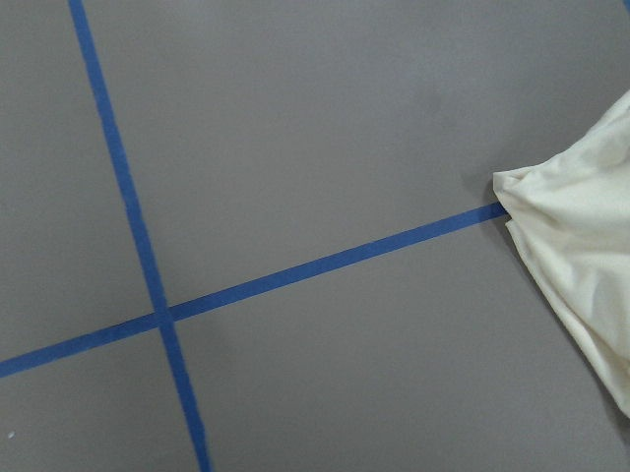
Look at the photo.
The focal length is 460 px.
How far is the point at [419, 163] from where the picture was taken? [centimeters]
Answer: About 32.2 centimeters from the camera.
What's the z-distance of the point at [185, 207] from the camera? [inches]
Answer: 12.3 inches or so.
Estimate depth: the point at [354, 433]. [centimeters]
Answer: Its depth is about 29.1 centimeters.
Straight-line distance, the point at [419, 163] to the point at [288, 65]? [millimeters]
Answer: That's roughly 118 millimeters.
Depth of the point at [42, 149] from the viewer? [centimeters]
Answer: It's 31.6 centimeters away.
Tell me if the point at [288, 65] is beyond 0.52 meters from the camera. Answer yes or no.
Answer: No
